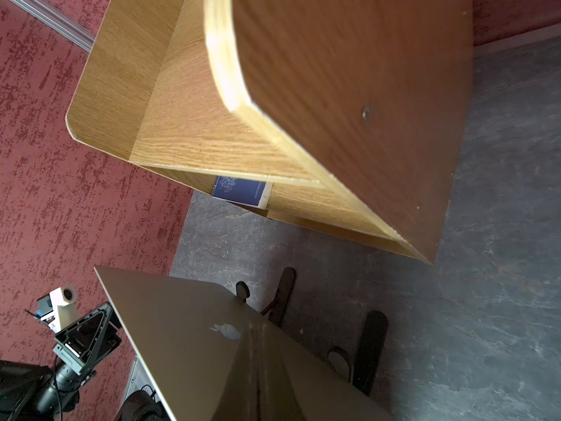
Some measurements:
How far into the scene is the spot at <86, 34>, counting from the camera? ~55 cm.
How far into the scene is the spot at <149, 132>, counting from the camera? ~28 cm.
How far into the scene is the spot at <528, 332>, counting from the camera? ~30 cm.
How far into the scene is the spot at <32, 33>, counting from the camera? ~49 cm.
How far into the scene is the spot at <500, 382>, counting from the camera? ~30 cm.
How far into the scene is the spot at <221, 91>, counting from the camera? ~7 cm.
